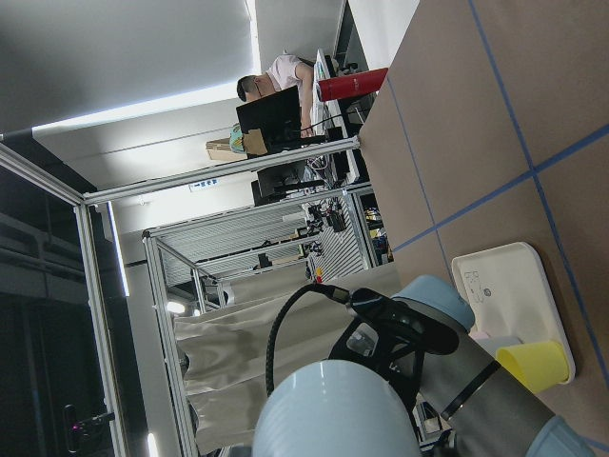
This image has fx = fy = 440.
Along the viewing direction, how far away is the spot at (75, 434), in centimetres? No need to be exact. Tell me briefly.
The z-distance from the camera to the spot at (75, 434) is 120 cm.
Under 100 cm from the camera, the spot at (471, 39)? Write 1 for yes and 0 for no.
1
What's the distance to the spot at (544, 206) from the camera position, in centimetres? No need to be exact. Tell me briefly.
The distance between the lens and the spot at (544, 206) is 62 cm.
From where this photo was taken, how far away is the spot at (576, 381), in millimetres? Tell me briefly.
The camera sees the spot at (576, 381) at a depth of 639 mm.
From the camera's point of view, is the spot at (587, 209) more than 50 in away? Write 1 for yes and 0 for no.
0
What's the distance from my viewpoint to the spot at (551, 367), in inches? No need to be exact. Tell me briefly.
The z-distance from the camera to the spot at (551, 367) is 25 in.
